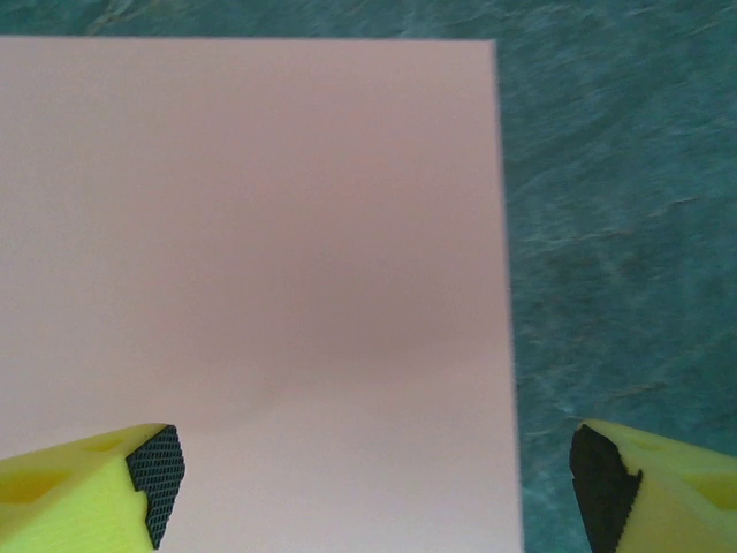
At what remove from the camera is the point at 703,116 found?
15.1 cm

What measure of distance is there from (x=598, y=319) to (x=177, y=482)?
5.15 inches

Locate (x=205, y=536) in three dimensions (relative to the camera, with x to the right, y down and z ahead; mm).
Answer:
(-44, 72, 125)

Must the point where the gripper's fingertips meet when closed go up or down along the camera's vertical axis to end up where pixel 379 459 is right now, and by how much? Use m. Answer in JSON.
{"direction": "down", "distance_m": 0.019}

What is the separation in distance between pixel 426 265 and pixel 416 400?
4.0 cm

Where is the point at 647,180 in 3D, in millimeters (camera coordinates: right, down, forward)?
(94, -32, 148)

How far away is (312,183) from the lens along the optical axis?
0.409ft

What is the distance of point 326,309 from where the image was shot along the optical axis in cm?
12.8

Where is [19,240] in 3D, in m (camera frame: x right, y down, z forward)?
(-0.084, -0.009, 0.110)

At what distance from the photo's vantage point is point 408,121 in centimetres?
12.9

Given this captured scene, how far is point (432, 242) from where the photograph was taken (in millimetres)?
133

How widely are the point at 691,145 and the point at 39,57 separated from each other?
0.19 m

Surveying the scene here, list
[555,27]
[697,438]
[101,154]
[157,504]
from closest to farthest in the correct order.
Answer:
[157,504]
[101,154]
[555,27]
[697,438]

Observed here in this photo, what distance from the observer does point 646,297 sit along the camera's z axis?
0.496 ft

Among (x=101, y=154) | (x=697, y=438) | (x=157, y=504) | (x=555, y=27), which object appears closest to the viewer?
(x=157, y=504)

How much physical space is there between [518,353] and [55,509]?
0.398 ft

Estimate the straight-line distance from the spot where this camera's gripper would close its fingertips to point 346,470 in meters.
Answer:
0.04

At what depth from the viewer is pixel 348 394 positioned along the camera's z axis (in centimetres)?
13.1

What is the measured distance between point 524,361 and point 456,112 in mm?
79

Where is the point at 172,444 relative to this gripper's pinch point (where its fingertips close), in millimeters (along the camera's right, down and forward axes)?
(-42, 1, 2)

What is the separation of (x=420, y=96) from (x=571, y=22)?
5.5cm

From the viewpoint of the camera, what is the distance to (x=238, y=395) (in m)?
0.12

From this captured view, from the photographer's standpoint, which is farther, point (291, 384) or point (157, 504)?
point (291, 384)

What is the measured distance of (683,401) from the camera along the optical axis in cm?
15.7

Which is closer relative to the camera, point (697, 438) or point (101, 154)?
point (101, 154)

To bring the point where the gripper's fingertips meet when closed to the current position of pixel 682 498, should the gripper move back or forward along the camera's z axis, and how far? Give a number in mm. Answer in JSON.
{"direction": "back", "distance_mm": 33}

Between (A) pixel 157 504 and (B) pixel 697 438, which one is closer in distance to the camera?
(A) pixel 157 504
